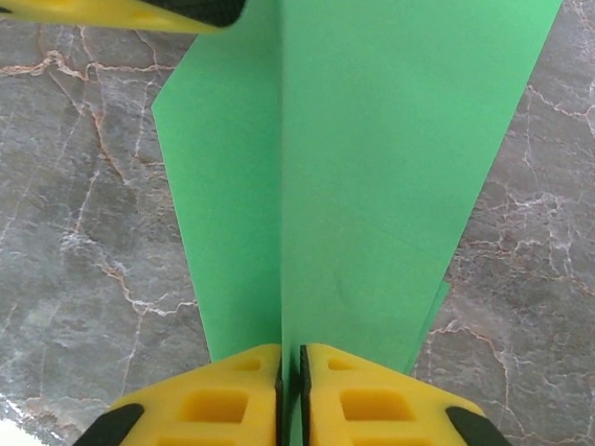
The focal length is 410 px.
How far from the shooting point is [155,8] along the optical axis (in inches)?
2.33

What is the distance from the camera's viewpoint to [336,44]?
0.399ft

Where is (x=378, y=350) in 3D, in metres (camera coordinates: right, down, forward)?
(0.021, 0.033, 0.108)

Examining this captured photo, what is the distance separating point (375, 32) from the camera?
0.123 meters

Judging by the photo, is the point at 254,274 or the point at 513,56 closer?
the point at 254,274

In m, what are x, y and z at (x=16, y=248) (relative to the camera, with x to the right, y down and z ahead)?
(-0.074, 0.007, 0.106)

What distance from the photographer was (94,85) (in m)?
0.116

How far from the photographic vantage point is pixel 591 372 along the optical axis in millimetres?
112

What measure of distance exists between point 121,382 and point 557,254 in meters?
0.124

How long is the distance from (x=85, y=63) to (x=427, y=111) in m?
0.102

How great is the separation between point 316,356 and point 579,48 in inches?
5.21

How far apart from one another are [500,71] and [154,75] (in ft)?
0.350

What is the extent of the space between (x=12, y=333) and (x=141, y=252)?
0.037 m

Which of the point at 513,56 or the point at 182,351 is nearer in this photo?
the point at 182,351

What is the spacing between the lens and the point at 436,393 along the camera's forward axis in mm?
69

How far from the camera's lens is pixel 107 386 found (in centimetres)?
10.2

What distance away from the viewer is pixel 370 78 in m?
0.120

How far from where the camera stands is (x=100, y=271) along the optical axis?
0.349 ft

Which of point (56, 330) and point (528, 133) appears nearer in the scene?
point (56, 330)

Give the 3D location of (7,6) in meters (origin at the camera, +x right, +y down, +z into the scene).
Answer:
(-0.044, -0.033, 0.060)

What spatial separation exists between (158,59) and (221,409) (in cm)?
9.8
